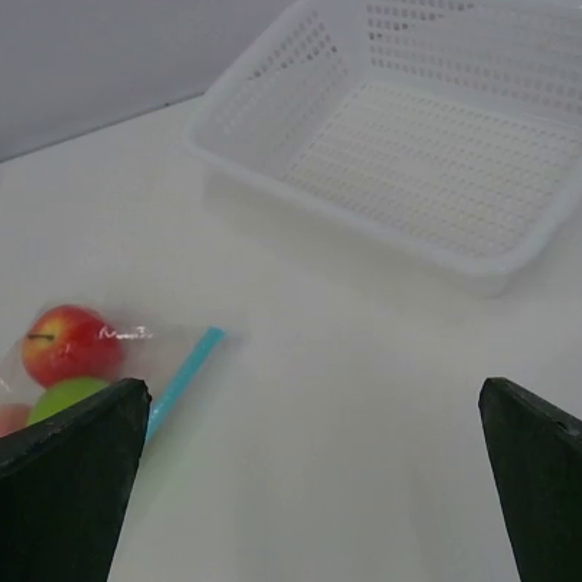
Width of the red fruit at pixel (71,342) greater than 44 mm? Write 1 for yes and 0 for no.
1
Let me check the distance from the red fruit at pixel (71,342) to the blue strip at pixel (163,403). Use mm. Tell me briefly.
~101 mm
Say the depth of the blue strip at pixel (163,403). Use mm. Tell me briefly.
It's about 461 mm away.
